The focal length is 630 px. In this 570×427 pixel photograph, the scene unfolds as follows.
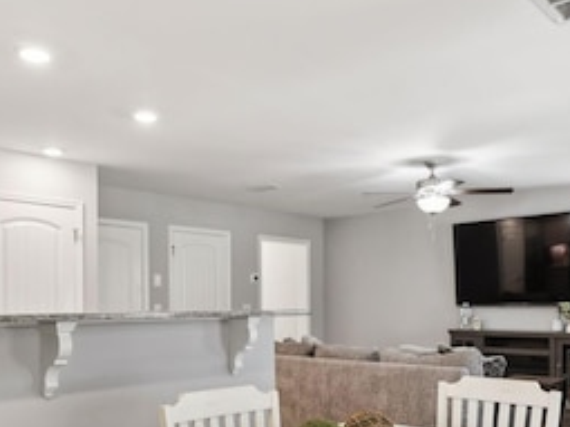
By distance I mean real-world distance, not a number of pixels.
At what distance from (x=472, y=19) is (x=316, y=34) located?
67 cm

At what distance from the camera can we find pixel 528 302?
6.62 metres

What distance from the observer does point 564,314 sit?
6.23 metres

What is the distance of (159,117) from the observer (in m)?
4.16

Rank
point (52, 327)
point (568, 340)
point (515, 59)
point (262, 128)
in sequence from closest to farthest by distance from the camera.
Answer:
point (52, 327) → point (515, 59) → point (262, 128) → point (568, 340)

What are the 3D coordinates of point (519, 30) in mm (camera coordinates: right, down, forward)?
(1018, -767, 2839)

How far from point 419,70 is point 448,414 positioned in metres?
1.77

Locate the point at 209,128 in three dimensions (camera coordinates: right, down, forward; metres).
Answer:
(-0.50, -0.53, 4.42)

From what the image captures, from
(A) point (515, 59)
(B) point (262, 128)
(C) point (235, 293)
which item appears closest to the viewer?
(A) point (515, 59)

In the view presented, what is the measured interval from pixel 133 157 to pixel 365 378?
2.54 metres

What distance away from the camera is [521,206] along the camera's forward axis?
6842mm

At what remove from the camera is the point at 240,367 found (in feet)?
10.0

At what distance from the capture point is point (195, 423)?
2.03 meters

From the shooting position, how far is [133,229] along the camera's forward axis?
6570 millimetres

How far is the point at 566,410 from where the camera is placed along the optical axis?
5.89 metres

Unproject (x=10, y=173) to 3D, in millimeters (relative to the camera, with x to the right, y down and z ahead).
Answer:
(-2049, -261, 4977)

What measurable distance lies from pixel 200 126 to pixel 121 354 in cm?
204

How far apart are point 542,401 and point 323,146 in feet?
9.89

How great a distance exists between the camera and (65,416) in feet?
8.14

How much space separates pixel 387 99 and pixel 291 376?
91.9 inches

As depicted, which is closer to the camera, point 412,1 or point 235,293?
point 412,1

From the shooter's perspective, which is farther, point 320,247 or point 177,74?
point 320,247
